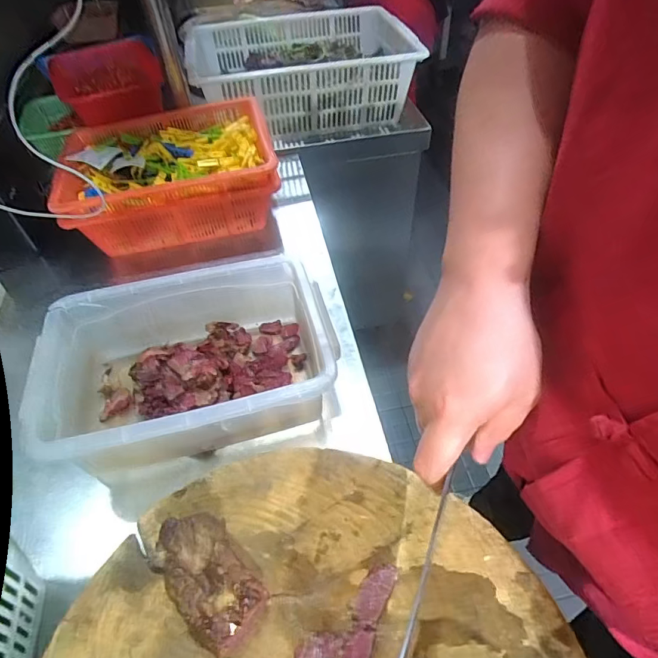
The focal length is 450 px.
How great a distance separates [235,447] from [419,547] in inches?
9.81

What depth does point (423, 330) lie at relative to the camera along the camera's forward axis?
0.307 metres

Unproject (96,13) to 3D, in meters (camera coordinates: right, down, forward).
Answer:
(-0.940, -1.279, 1.841)

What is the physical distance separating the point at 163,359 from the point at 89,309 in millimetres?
112

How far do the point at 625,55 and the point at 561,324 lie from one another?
14.0 centimetres

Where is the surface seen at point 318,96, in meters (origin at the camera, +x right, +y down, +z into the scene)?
(-0.022, -0.513, 1.001)

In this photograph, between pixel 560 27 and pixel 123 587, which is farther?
pixel 123 587

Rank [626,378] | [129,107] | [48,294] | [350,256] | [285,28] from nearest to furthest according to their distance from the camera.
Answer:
[626,378] → [48,294] → [129,107] → [285,28] → [350,256]

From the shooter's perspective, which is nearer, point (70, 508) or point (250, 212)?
point (70, 508)

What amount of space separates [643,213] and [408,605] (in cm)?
32.7

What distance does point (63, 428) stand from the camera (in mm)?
497

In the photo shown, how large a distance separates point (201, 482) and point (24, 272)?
2.020 feet

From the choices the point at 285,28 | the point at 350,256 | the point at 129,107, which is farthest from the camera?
the point at 350,256

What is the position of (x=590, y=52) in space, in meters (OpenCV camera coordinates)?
(0.128, -0.136, 0.221)

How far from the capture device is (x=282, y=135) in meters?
1.046

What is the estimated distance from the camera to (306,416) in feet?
1.749

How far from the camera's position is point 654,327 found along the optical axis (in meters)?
0.210

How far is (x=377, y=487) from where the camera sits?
0.420m

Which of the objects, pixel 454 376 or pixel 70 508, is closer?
pixel 454 376

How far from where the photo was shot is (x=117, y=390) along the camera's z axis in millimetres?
593

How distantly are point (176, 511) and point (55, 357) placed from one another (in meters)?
0.259

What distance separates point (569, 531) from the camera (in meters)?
0.272

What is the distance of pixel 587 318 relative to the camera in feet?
0.811
